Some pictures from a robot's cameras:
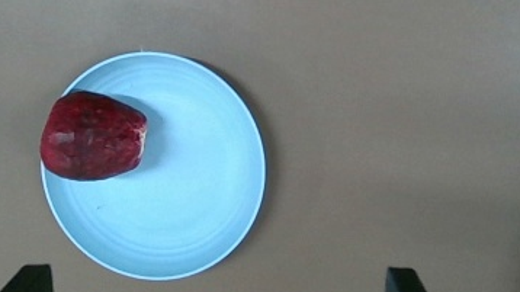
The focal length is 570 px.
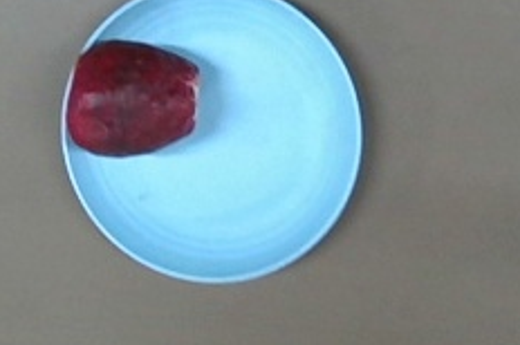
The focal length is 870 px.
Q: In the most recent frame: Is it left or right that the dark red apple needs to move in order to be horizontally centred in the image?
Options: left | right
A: right
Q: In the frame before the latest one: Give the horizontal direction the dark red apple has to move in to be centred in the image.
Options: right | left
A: right
